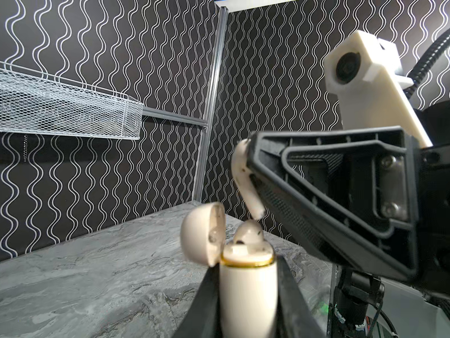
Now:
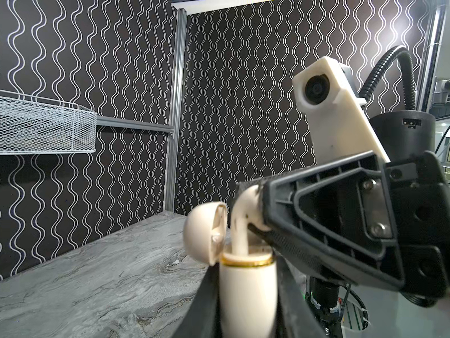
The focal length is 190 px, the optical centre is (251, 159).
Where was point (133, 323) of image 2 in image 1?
[162, 301]
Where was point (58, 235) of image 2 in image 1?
[103, 211]
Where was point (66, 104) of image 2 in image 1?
[118, 94]
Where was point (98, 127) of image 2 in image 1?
[143, 116]
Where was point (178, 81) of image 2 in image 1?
[215, 77]
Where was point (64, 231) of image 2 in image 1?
[109, 208]
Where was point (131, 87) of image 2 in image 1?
[173, 81]
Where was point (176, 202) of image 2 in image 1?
[204, 194]
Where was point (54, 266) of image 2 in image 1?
[99, 238]
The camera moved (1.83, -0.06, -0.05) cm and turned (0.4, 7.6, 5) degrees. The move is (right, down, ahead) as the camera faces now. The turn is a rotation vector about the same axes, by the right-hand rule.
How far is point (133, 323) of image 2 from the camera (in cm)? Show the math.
Same point in image 1: (162, 301)
Lens distortion: small, but non-square pixels can throw off triangulation
Depth ≈ 40.1 cm
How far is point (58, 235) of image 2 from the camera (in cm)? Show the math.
Same point in image 1: (103, 211)
Lens distortion: small
With the camera's turn undone = (103, 211) rotated by (-0.4, -7.6, -5) degrees = (63, 234)
Shift in x = 63 − 58 = 5 px, too small to triangulate
Depth ≈ 59.5 cm
